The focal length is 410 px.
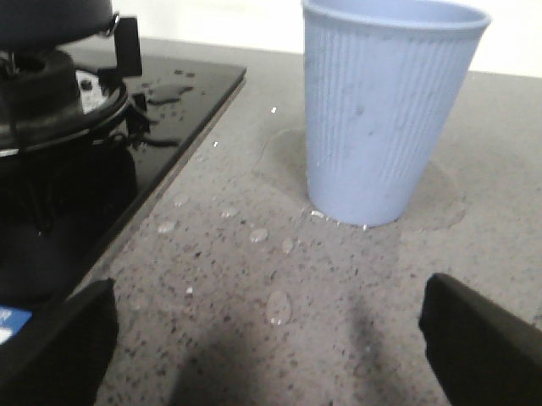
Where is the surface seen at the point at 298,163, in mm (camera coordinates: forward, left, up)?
(278, -16, 21)

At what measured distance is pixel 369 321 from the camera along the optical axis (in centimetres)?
16.7

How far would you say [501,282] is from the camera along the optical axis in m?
0.193

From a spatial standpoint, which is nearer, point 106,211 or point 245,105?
point 106,211

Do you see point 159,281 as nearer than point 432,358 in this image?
No

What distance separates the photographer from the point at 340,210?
22.2 cm

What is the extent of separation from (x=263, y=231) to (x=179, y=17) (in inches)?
16.00

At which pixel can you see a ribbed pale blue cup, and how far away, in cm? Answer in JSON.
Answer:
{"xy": [385, 111], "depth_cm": 17.7}

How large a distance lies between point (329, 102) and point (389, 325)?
0.324ft

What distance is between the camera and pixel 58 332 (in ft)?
0.248

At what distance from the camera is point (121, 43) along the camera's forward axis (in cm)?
33.5

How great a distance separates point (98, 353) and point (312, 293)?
4.05 inches

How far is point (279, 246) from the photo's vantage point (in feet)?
0.664

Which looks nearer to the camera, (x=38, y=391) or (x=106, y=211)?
(x=38, y=391)

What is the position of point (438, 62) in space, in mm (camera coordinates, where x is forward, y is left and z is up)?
(163, -64, 51)

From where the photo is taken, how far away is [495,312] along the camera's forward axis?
83mm

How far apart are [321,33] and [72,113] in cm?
20.4

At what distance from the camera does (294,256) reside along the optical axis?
197 mm
